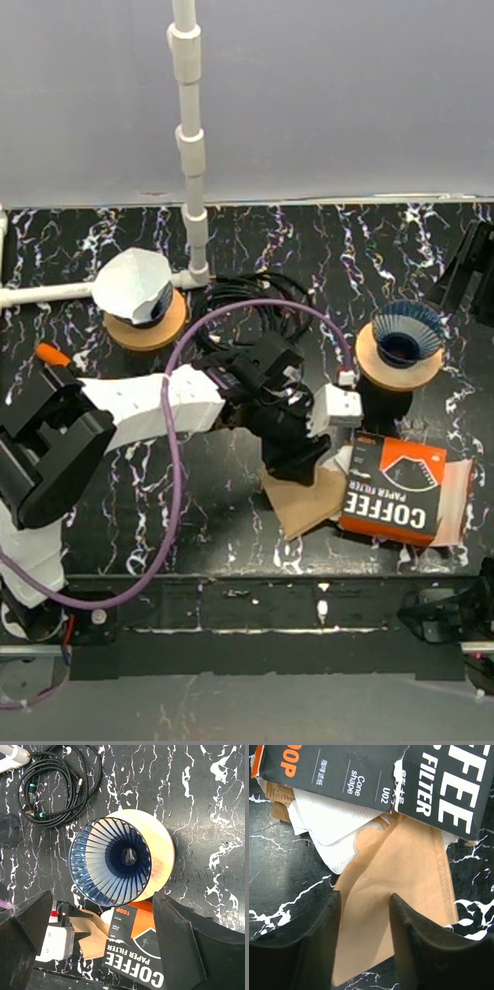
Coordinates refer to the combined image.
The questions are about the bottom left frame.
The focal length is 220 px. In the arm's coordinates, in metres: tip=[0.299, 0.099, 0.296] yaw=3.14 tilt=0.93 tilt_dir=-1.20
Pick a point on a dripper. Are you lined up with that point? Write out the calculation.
Dripper: at (111, 867)
Where the gripper would land if lowered straight down: (153, 880)
Gap right in the image ~ -0.057 m
Gap up in the image ~ 0.015 m
Image right, in the arm's axes = (cos(yaw), sin(yaw)) = (cos(3.14), sin(3.14)) = (-1.000, 0.002)
Image up, in the arm's axes = (-sin(yaw), cos(yaw)) = (-0.002, -1.000)
Move = gap right * image right + gap up * image up = -0.057 * (-1.000, 0.002) + 0.015 * (-0.002, -1.000) = (0.057, -0.015) m
Target = tip + move = (0.299, 0.099) + (0.057, -0.015) = (0.356, 0.084) m
Distance to move = sqrt(0.057**2 + (-0.015)**2) = 0.059 m
Lined up (within 0.02 m)? 0.059 >= 0.02, so no
